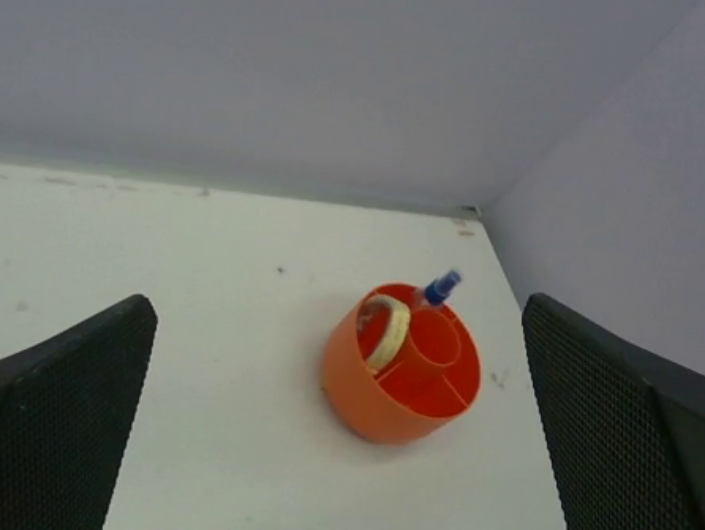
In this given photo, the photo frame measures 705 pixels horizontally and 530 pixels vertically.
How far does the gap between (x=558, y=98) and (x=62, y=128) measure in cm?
60.4

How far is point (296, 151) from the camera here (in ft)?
2.496

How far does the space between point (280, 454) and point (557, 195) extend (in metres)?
0.559

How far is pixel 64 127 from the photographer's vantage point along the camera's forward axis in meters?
0.633

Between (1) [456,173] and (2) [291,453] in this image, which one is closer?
(2) [291,453]

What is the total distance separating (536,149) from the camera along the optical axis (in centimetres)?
89.5

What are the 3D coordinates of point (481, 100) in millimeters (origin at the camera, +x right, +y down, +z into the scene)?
(163, -208, 768)

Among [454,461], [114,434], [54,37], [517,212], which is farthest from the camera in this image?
[517,212]

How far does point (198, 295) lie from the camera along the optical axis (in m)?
0.632

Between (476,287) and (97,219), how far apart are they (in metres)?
0.498

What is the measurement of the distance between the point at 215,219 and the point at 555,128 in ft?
1.623

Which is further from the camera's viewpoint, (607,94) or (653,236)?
(607,94)

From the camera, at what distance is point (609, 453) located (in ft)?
0.335

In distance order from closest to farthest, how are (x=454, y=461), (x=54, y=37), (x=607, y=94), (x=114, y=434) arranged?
(x=114, y=434) < (x=54, y=37) < (x=454, y=461) < (x=607, y=94)

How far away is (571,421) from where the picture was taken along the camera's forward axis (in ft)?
0.395

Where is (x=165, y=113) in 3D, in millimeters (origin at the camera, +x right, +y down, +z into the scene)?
(-200, -162, 654)

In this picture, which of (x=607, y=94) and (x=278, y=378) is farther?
(x=607, y=94)

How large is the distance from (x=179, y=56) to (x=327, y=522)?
0.461 metres

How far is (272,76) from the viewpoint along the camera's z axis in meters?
0.649

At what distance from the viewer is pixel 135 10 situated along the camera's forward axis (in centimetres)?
54.1

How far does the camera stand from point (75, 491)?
113mm

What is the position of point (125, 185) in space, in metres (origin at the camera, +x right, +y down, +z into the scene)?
(-0.243, -0.085, 0.662)

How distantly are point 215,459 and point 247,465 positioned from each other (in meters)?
0.029
